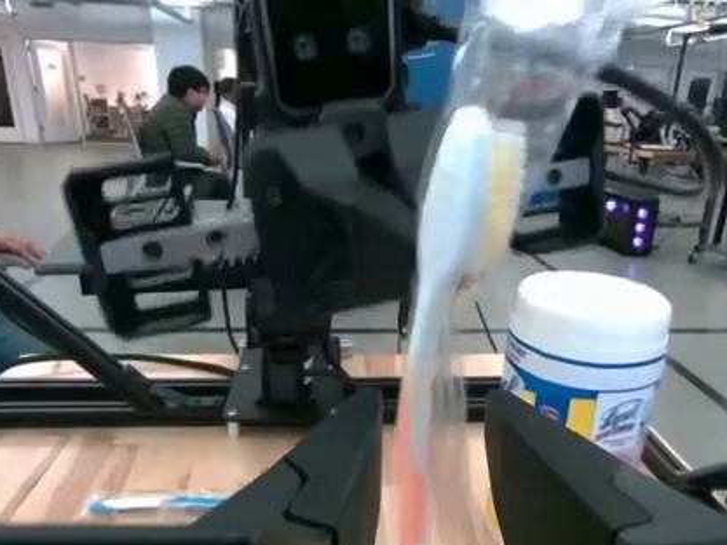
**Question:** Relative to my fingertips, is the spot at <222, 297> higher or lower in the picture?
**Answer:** higher

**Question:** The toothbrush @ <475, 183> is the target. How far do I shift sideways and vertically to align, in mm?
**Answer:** 6mm right, 42mm up

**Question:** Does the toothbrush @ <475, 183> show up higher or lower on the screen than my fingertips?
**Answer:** higher

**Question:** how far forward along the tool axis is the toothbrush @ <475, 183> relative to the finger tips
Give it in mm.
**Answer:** roughly 5mm

